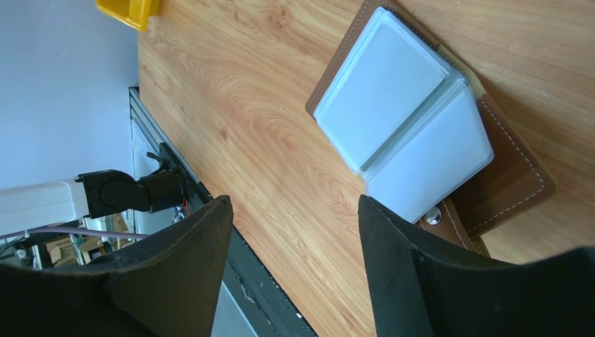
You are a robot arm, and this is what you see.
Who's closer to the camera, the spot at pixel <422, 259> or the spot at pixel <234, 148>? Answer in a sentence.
That would be the spot at pixel <422, 259>.
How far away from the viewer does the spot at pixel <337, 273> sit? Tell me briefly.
Close to 28.0 cm.
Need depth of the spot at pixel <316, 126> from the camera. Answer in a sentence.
The spot at pixel <316, 126> sits about 26.0 cm away.
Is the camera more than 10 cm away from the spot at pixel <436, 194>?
Yes
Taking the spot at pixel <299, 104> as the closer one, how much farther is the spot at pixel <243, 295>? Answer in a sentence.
The gap is 16.6 cm.
